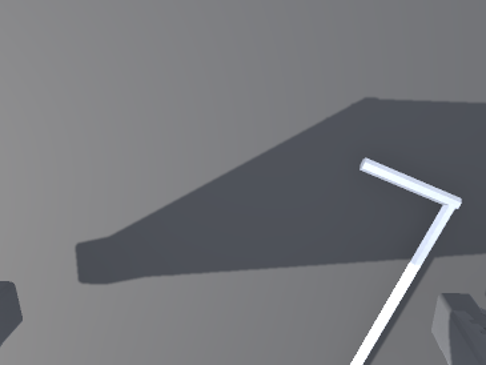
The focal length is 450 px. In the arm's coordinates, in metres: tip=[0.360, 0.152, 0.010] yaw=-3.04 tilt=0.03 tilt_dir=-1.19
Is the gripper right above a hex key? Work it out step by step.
Hex key: pixel (410, 269)
Where the gripper would land: (232, 284)
Gap right in the image ≈ 0.045 m
Gap up in the image ≈ 0.007 m
Image right, in the arm's axes = (cos(yaw), sin(yaw)) = (cos(-3.04), sin(-3.04)) = (-0.995, -0.101)
Image up, in the arm's axes = (-sin(yaw), cos(yaw)) = (0.101, -0.995)
Move = gap right × image right + gap up × image up = 0.045 × (-0.995, -0.101) + 0.007 × (0.101, -0.995) = (-0.044, -0.012) m
New position = tip + move = (0.360, 0.152) + (-0.044, -0.012) = (0.316, 0.140) m
Distance to move = √((-0.044)² + (-0.012)²) = 0.046 m
Lined up (within 0.02 m)? 0.046 ≥ 0.02, so no
